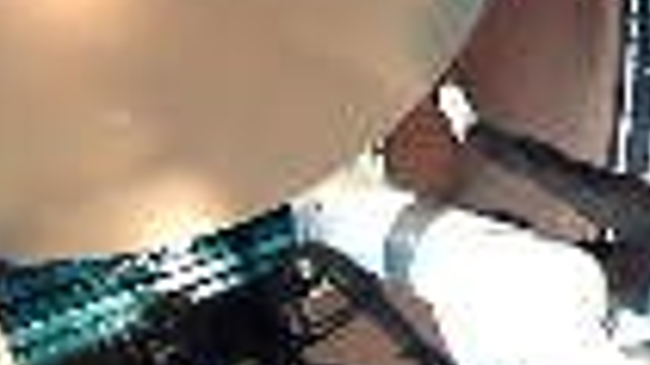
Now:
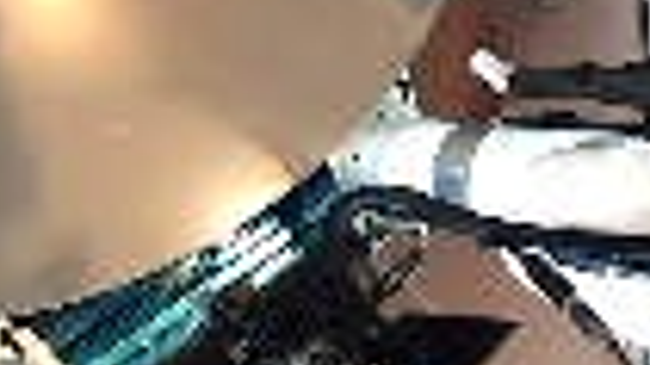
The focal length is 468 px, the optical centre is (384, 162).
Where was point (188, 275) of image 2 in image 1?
[134, 271]
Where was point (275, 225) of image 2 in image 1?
[228, 248]
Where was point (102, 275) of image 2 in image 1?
[53, 247]
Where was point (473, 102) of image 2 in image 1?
[436, 170]
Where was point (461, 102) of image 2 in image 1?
[425, 169]
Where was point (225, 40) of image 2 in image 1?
[235, 67]
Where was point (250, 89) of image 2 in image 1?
[244, 117]
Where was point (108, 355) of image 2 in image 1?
[38, 326]
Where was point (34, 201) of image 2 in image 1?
[22, 159]
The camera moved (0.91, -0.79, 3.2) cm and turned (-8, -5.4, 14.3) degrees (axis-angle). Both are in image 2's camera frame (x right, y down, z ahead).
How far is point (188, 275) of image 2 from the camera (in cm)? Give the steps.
Match in image 1: (134, 271)
Lens distortion: too large to triangulate
Estimated depth: about 40.5 cm
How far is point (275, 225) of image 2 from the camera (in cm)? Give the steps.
Match in image 1: (228, 248)
Lens distortion: too large to triangulate
Estimated depth: about 46.6 cm
